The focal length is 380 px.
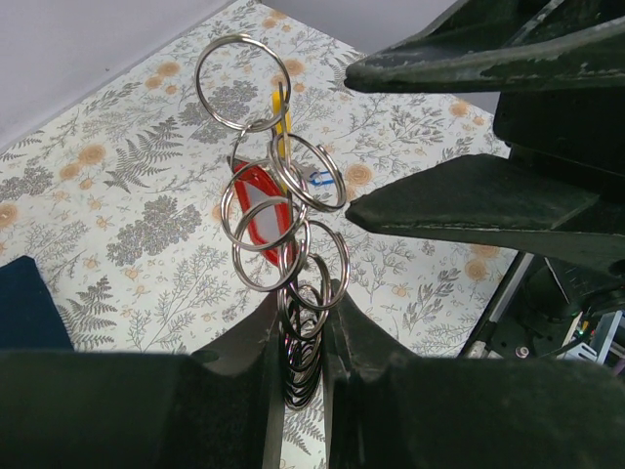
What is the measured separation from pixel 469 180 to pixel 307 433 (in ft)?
1.19

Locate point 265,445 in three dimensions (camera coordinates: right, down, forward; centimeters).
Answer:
(-0.9, 3.6, 6.7)

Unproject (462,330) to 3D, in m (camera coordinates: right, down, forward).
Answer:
(0.178, 0.110, 0.455)

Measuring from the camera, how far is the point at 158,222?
525 millimetres

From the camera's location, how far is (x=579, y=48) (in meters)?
0.08

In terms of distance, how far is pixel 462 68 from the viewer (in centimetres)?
8.4

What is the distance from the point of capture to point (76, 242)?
0.51m

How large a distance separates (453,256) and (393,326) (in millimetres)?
130

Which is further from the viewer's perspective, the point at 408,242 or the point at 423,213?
the point at 408,242

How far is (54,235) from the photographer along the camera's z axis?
0.51m

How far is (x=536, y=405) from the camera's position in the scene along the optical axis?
3.1 centimetres

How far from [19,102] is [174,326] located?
457 millimetres

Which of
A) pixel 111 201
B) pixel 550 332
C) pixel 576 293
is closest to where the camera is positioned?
pixel 576 293

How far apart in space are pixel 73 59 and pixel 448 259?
2.200 ft

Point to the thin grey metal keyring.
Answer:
(290, 256)

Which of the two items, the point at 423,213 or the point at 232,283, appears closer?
the point at 423,213

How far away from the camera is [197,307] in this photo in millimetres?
467

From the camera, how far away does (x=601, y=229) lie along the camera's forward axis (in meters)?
0.10
